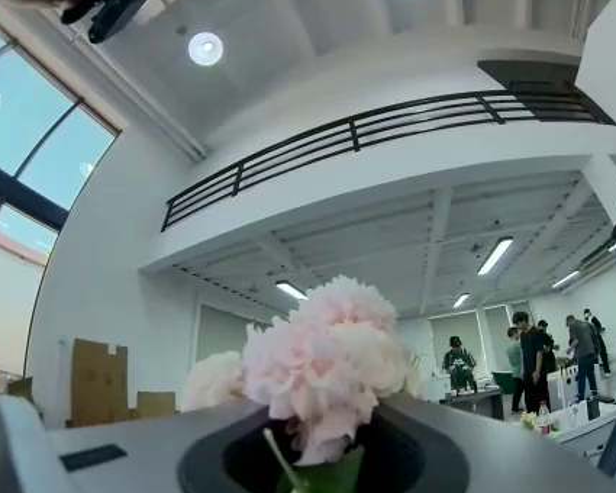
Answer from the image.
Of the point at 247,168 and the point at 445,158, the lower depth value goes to the point at 445,158.
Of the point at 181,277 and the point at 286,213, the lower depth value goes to the point at 286,213.
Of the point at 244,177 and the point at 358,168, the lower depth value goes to the point at 358,168.
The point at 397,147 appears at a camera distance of 1.76 meters.
